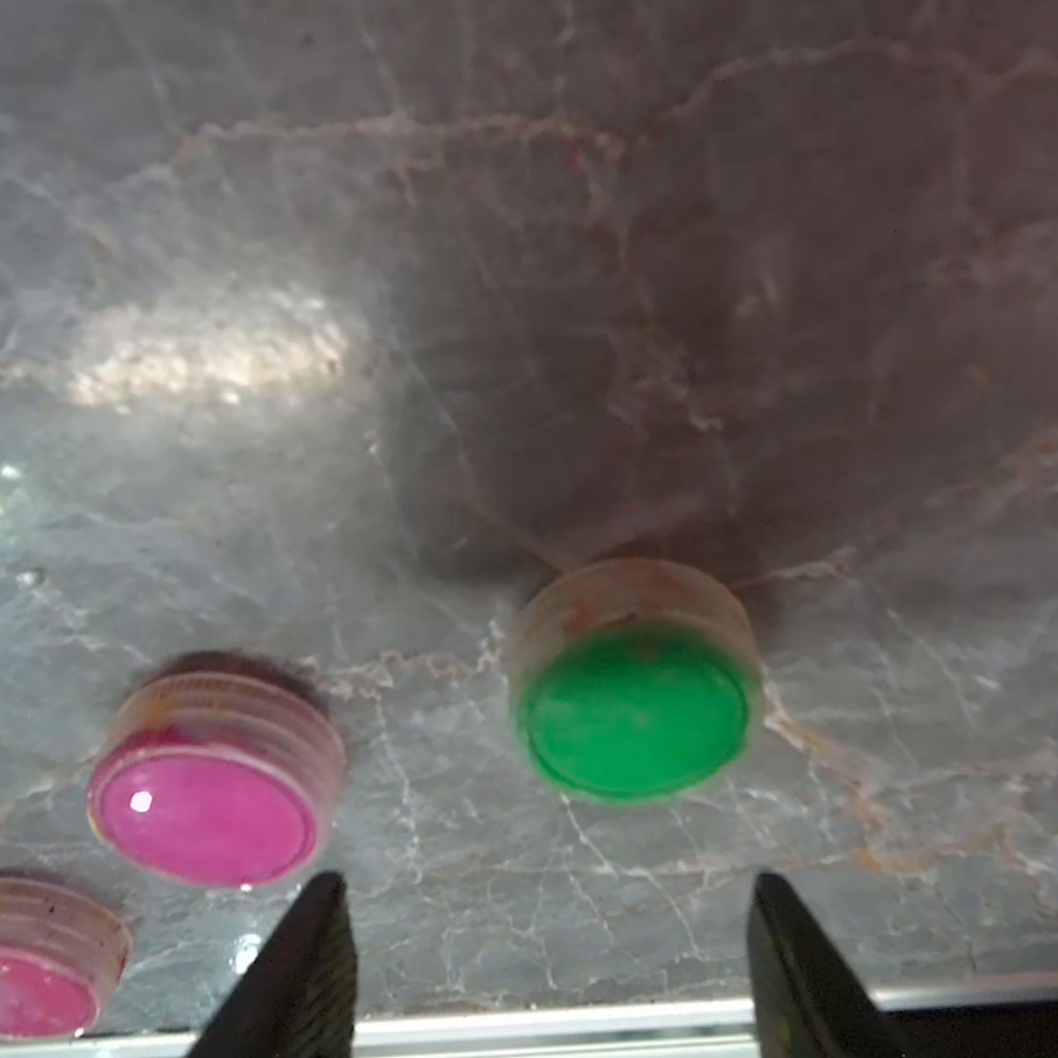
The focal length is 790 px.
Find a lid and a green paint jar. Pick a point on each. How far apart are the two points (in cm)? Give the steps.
Lid: at (200, 813), depth ≈ 10.9 cm
Green paint jar: at (635, 673), depth ≈ 9.5 cm
Difference across the image ≈ 6.3 cm
Depth difference = 10.9 - 9.5 = 1.4 cm
Total distance = sqrt(difference across the image^2 + depth difference^2) = sqrt(6.3^2 + 1.4^2) = 6.5 cm
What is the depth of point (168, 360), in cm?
8.4
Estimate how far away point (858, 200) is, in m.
0.08
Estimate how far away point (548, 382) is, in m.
0.09
